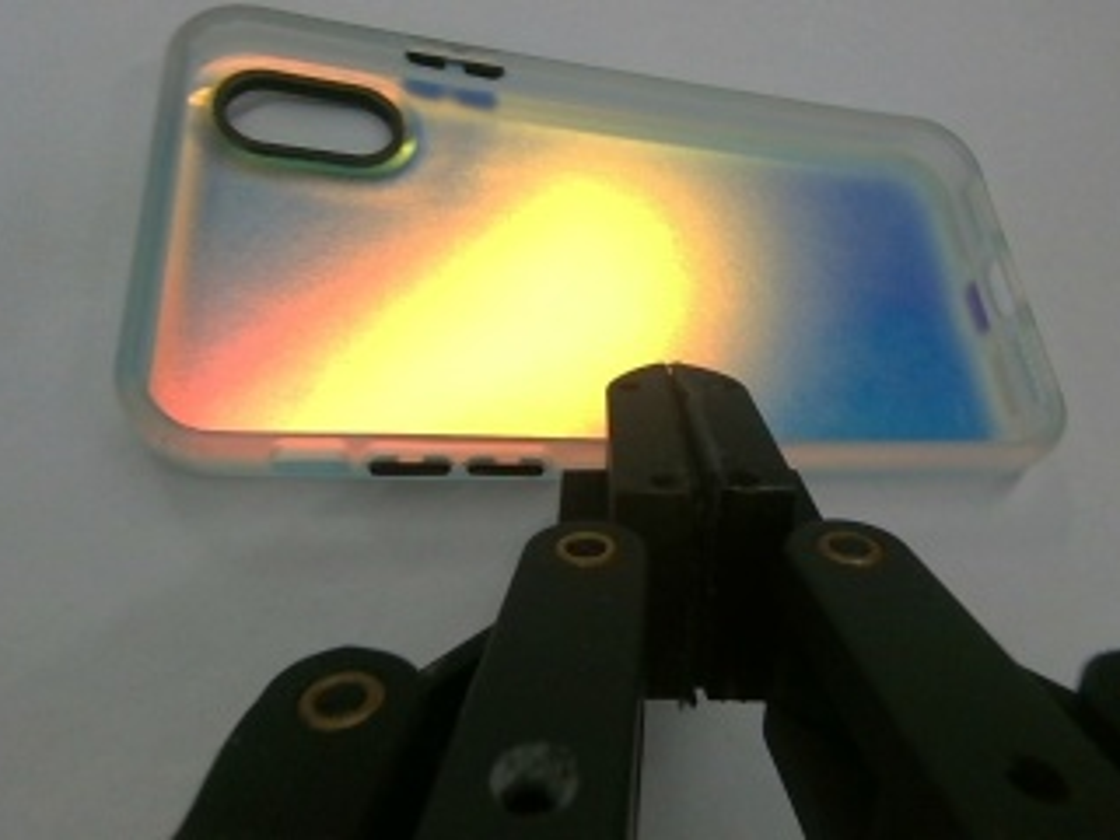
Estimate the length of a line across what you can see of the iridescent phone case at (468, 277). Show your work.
True span ≈ 16.7 cm
Edges: (141, 225), (1053, 372)
Span in the image = √((1053 - 141)² + (372 - 225)²) = 924 px
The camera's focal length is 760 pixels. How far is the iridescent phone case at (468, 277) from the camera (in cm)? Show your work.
Distance = focal length · true span / span in the image = 760 · 16.7 / 924 = 13.7 cm
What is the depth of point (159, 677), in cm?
9.3
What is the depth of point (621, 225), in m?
0.14
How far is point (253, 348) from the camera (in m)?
0.11
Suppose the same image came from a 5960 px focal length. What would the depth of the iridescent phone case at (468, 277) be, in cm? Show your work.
Distance = focal length · true span / span in the image = 5960 · 16.7 / 924 = 107.7 cm
